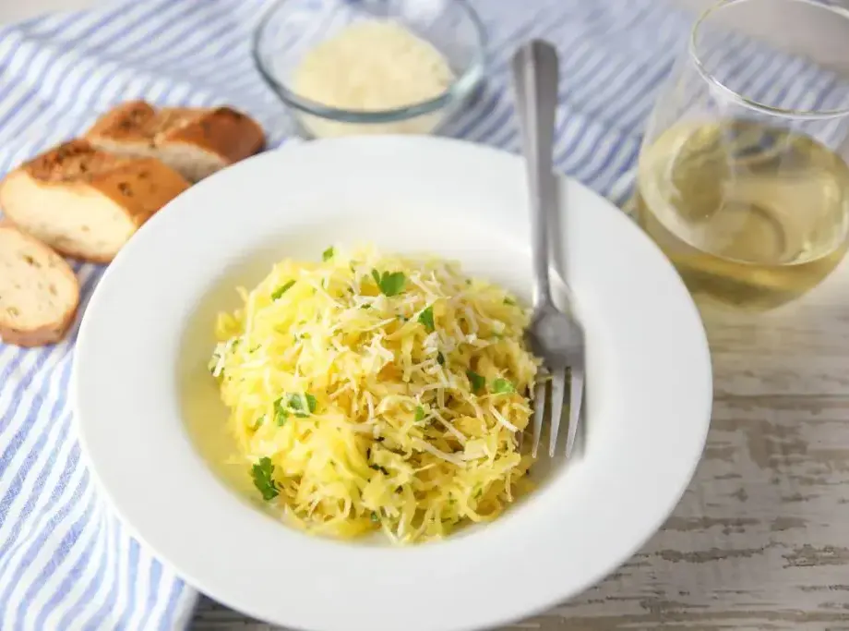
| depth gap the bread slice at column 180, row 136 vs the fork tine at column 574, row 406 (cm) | 12.6 |
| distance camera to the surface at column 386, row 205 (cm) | 57.2 |
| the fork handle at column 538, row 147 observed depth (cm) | 56.9 |
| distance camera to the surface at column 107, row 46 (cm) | 70.3 |
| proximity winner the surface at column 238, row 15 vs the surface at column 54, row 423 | surface at column 54, row 423 |
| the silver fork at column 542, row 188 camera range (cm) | 56.0 |
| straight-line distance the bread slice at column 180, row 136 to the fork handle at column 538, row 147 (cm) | 17.3 |
